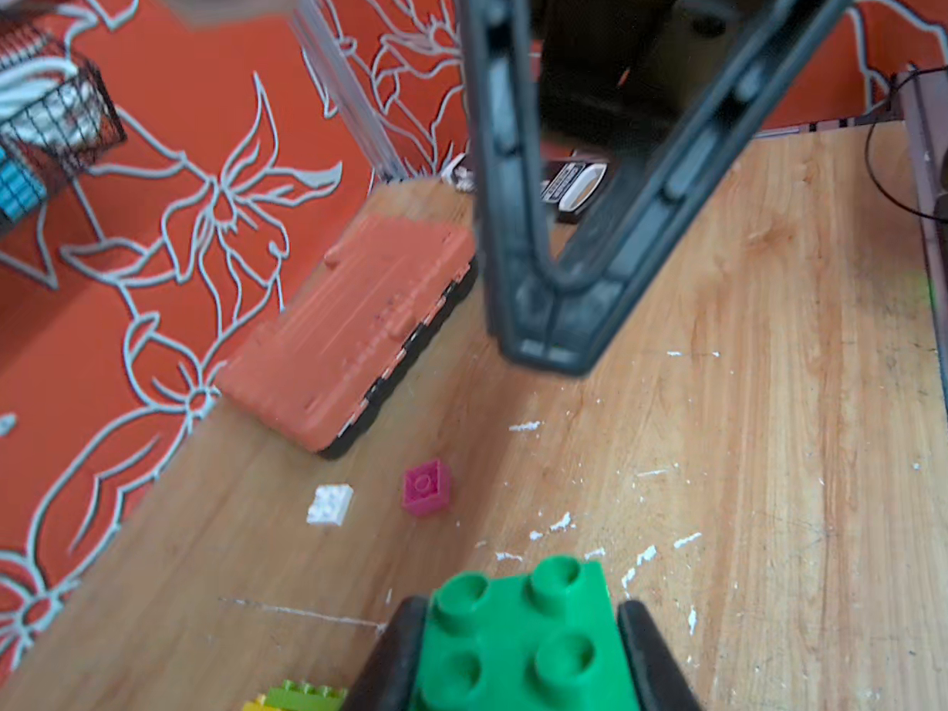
Q1. Right or left? Which way must the orange case at (312, 358) be moved for it to appear horizontally centred in the photo?
A1. right

Q2. Does the pink brick at (425, 480) need to move down or up in the image so that it reaches the orange case at (312, 358)?
A2. up

